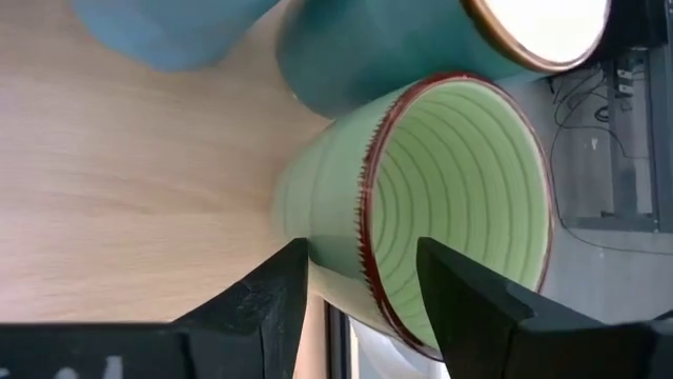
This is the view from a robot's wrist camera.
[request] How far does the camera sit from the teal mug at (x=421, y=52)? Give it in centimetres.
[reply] 11.5
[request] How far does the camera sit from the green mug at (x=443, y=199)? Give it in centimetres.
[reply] 14.6
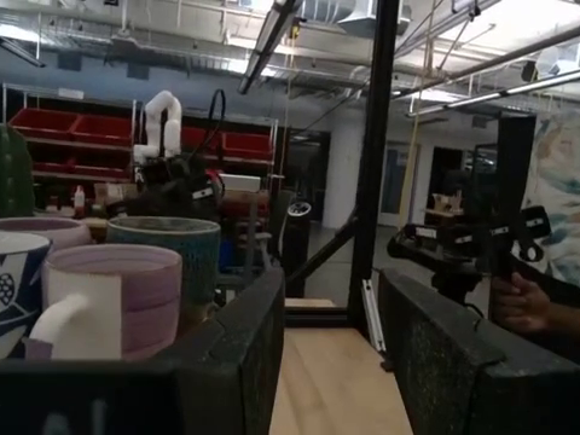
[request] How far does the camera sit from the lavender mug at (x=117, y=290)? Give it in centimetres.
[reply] 23.6
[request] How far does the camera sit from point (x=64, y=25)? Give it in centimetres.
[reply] 386.1
